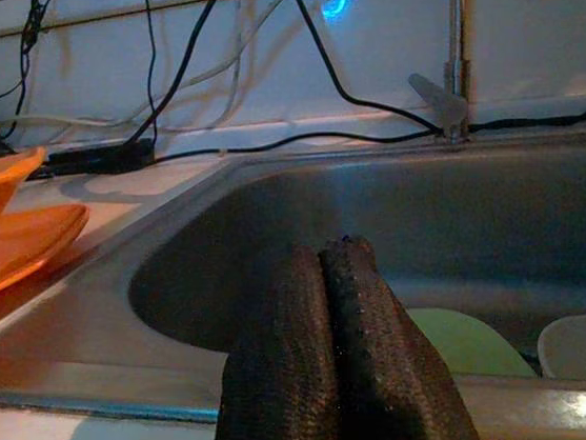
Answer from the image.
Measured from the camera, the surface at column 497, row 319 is 43.2 cm away.
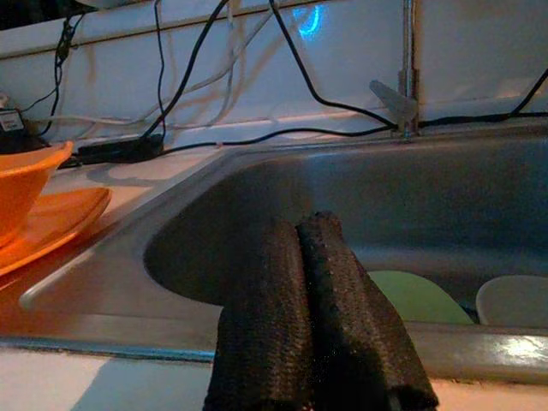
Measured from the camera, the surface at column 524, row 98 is 47.2 cm away.
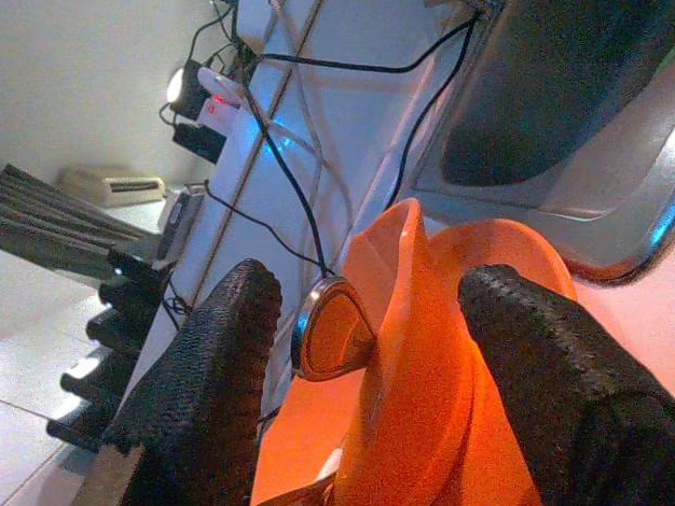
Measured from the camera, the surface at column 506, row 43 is 47.8 cm away.
